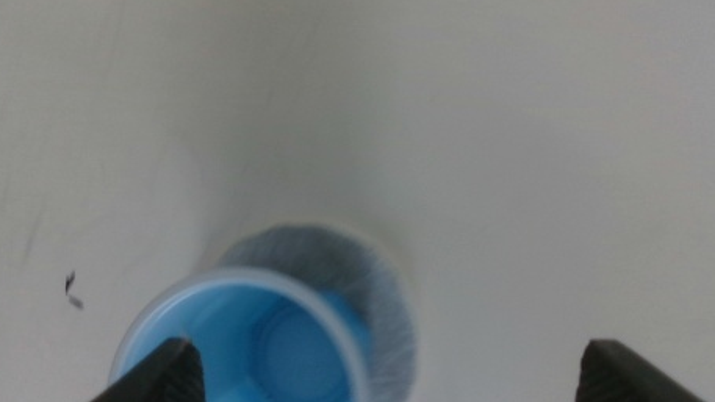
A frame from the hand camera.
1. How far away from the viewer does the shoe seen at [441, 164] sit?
not in view
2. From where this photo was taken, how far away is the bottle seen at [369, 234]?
not in this picture
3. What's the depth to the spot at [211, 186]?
around 11 inches
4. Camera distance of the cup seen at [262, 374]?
around 10 inches
